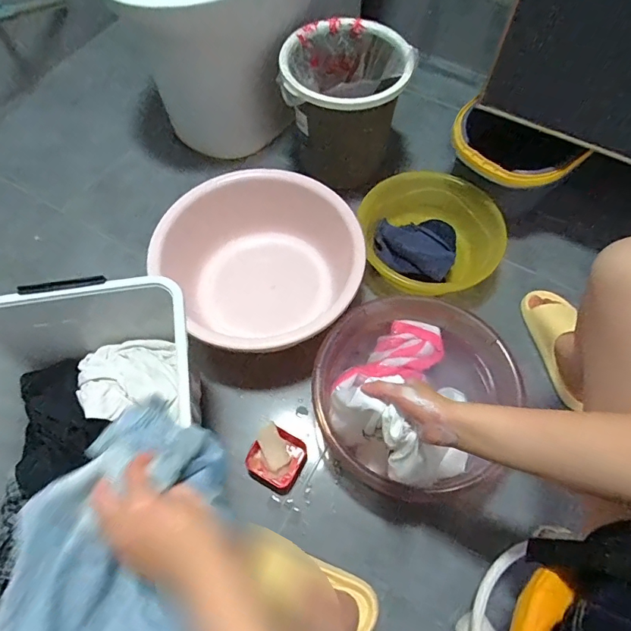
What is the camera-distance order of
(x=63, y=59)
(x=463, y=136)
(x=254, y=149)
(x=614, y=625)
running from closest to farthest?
(x=614, y=625) < (x=463, y=136) < (x=254, y=149) < (x=63, y=59)

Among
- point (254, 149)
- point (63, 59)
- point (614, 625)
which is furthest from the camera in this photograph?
point (63, 59)

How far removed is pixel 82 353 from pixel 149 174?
0.541m

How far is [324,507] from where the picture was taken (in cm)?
75.4

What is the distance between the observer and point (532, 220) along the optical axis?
103.5cm

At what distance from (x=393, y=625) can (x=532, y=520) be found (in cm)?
26.8

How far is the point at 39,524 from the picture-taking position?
0.418 metres

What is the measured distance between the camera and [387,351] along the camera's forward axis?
0.802 meters

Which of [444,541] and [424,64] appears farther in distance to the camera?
[424,64]

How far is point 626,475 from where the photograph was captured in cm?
39.7

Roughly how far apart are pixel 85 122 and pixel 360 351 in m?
1.080

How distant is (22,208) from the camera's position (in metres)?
1.020

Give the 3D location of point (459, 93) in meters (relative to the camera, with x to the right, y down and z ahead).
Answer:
(0.416, -0.642, 1.285)

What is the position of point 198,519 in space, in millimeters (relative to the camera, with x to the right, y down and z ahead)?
(-95, 166, 362)

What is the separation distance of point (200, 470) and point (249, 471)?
35.0cm

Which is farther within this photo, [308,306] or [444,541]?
[308,306]

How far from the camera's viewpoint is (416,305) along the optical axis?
807 millimetres

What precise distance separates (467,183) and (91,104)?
1075 mm

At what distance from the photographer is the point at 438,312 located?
0.800 meters

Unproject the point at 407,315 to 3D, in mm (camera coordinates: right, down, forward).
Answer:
(170, -1, 819)

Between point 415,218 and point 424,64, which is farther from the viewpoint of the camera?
point 424,64

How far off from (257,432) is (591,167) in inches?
31.26

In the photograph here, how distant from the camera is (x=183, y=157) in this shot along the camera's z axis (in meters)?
1.170
